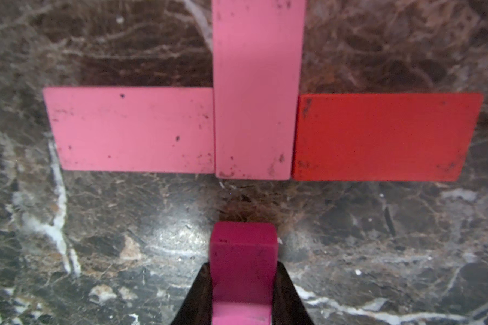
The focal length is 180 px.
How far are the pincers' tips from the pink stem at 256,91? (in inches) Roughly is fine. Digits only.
3

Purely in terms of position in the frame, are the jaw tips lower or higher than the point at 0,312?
higher

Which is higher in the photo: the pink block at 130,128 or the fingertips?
the pink block at 130,128

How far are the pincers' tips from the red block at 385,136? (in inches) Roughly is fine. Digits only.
3

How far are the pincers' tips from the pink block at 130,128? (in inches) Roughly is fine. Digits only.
3

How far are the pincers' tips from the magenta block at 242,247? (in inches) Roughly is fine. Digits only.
1

